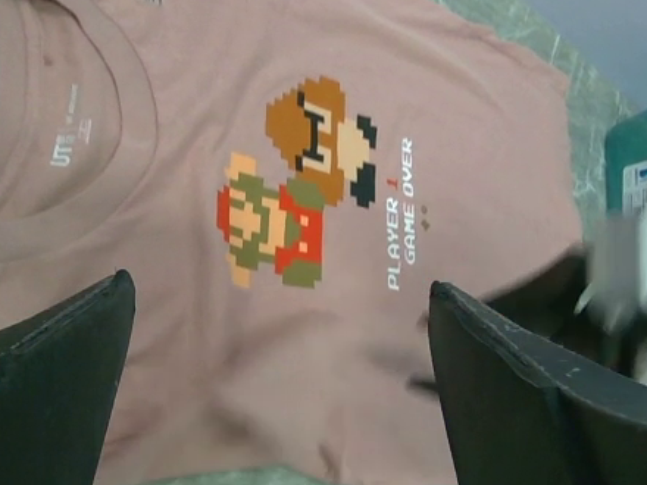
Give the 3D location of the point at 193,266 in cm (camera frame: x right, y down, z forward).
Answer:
(-8.4, 1.6, 37.2)

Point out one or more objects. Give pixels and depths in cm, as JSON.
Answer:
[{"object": "shirt", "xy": [188, 43], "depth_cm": 39.7}]

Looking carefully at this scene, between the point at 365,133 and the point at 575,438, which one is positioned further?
the point at 365,133

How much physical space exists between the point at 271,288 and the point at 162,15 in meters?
0.20

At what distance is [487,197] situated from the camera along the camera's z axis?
23.35 inches

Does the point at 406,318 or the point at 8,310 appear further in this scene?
the point at 406,318

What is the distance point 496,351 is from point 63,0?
345 millimetres

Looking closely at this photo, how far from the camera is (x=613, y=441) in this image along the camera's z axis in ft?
0.21

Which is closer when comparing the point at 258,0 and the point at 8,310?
the point at 8,310

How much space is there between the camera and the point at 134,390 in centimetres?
33.3

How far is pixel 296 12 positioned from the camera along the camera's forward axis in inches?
18.45

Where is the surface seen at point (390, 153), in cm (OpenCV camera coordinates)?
(5.9, -7.9, 51.1)

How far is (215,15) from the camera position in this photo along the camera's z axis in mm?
415

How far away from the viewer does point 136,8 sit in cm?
37.5

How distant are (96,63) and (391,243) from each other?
0.27 meters

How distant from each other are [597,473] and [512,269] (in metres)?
0.56

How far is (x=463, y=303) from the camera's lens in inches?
4.96

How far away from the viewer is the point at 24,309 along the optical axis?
11.90 inches
